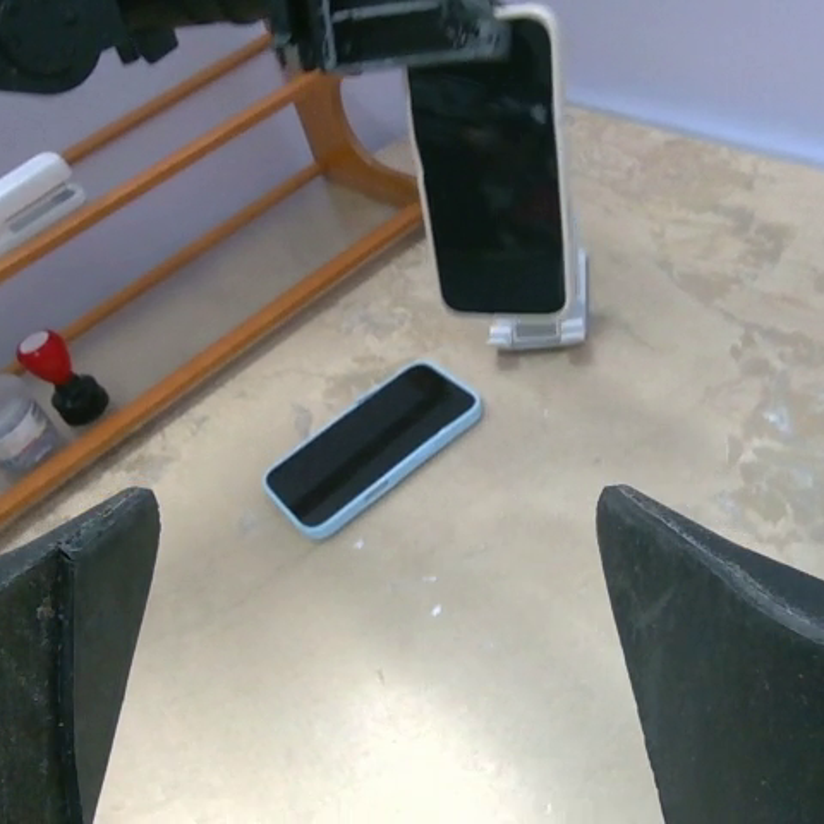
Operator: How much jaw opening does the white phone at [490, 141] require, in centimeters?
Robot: 7.2 cm
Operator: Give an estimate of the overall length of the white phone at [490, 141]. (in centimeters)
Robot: 12.3 cm
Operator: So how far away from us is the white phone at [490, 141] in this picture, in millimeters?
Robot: 349 mm
